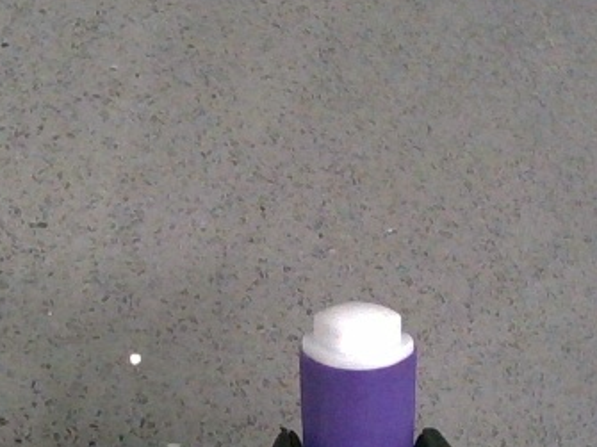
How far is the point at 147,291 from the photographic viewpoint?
0.29 m

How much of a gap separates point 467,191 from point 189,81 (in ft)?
0.51

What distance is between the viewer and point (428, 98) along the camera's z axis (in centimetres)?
41.1

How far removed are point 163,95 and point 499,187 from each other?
0.608 ft

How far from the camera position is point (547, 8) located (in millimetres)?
505

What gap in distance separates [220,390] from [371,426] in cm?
19.6

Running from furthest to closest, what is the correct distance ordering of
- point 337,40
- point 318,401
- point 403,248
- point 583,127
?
point 583,127
point 337,40
point 403,248
point 318,401

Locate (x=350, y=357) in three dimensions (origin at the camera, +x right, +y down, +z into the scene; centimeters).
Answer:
(0.6, 1.7, 8.8)

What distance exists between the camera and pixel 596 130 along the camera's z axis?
17.89 inches

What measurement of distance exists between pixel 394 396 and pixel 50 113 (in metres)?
0.26

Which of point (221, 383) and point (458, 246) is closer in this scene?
point (221, 383)

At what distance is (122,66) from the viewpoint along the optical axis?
342 millimetres

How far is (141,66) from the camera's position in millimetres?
347

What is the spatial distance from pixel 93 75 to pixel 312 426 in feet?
0.91

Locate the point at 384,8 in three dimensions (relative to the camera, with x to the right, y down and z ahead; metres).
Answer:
(0.050, -0.127, 0.439)

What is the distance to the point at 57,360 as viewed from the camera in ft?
0.84

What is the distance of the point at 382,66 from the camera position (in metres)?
0.41

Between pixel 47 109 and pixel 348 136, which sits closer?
pixel 47 109

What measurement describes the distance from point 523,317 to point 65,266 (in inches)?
8.59

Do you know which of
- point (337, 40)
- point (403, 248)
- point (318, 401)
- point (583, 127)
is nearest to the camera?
point (318, 401)

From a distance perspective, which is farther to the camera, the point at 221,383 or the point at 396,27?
the point at 396,27

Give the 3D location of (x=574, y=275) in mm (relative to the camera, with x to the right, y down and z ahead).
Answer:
(147, 28, 381)

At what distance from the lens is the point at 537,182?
408 mm
